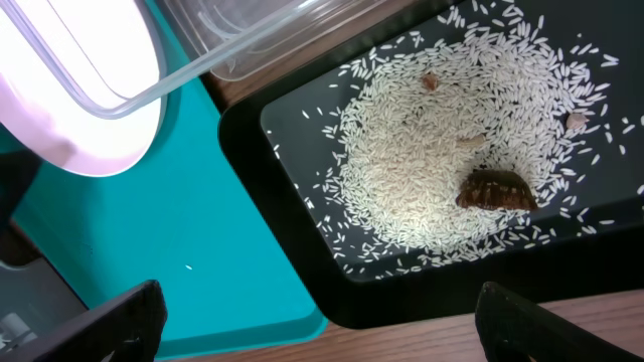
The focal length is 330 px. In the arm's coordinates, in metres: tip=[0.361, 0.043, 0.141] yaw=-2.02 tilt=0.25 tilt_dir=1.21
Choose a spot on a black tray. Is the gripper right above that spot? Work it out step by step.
Black tray: at (571, 267)
Where the gripper would land: (373, 142)
Gap right in the picture ≈ 0.135 m
Gap up in the picture ≈ -0.070 m
Picture right, in the arm's axes = (cos(yaw), sin(yaw)) = (cos(-2.02), sin(-2.02)) = (-0.434, -0.901)
Picture up, in the arm's axes = (-sin(yaw), cos(yaw)) = (0.901, -0.434)
Move = gap right · picture right + gap up · picture up = 0.135 · (-0.434, -0.901) + (-0.070) · (0.901, -0.434) = (-0.122, -0.091) m
Target = tip + move = (0.361, 0.043) + (-0.122, -0.091) = (0.239, -0.048) m
Length of the move = √((-0.122)² + (-0.091)²) = 0.152 m
Lined up (within 0.02 m)? 0.152 ≥ 0.02, so no
